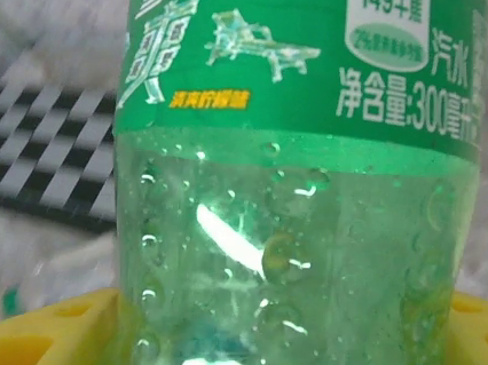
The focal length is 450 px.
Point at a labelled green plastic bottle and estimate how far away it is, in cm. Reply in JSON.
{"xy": [297, 95], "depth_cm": 6.2}
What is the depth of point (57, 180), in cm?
53.5
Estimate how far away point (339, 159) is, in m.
0.063
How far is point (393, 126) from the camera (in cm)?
6.4
